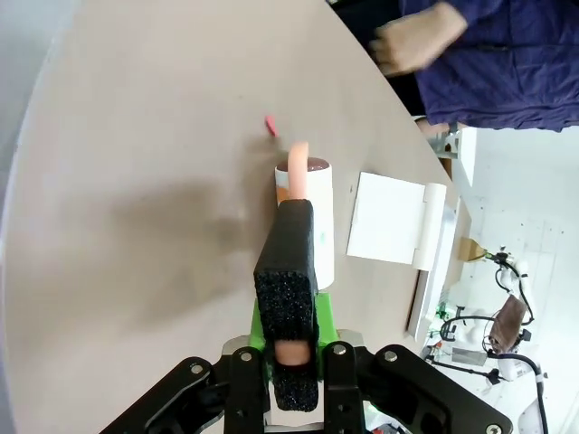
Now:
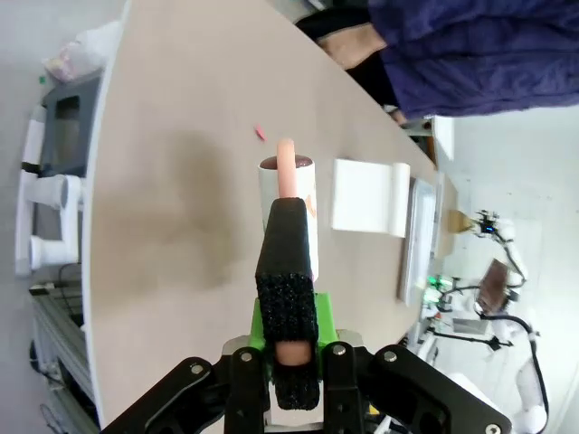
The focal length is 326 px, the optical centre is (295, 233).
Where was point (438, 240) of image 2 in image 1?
[448, 267]
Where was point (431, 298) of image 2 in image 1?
[435, 327]
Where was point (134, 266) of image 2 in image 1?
[69, 292]
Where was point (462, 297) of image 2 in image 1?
[466, 328]
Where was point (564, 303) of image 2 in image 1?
[567, 341]
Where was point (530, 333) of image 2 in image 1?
[538, 374]
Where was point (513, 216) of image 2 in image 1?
[523, 248]
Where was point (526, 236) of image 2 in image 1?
[535, 270]
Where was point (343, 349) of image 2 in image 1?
on the gripper
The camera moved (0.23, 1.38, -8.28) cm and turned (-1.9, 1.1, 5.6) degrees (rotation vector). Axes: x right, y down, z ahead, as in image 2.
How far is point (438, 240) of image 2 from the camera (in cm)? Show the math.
In image 1: (448, 267)
Lens distortion: too large to triangulate
Estimated depth ≈ 207.2 cm
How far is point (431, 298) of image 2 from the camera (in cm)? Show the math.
In image 1: (435, 327)
Lens distortion: too large to triangulate
Estimated depth ≈ 216.4 cm
